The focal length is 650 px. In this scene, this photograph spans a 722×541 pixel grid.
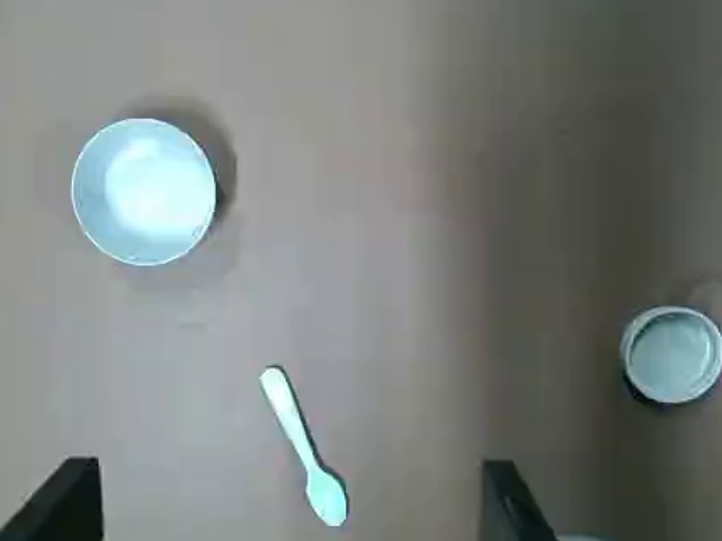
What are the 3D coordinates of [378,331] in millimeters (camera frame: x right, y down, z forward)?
(15, 54, 581)

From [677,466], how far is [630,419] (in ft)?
0.207

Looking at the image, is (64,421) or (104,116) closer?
(104,116)

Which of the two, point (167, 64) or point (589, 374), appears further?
point (589, 374)

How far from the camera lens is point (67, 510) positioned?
0.399 feet

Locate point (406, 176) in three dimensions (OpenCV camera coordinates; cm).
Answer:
(3.9, -8.2, 56.1)

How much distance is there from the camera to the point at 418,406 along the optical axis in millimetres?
591

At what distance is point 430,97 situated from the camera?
552mm

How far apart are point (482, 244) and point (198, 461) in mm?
326

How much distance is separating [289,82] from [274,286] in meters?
0.177

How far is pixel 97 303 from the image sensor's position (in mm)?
574

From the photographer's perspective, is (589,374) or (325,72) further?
(589,374)

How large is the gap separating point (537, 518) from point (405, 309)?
462 millimetres

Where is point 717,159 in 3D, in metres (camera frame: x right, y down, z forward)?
(0.303, -0.095, 0.562)

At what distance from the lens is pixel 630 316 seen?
1.906 ft

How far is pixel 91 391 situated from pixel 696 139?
57.8cm

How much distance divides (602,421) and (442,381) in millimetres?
149

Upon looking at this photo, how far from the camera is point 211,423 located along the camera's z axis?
1.941ft

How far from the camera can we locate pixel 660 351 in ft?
1.901

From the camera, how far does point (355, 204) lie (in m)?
0.564

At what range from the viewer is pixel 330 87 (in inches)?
21.64
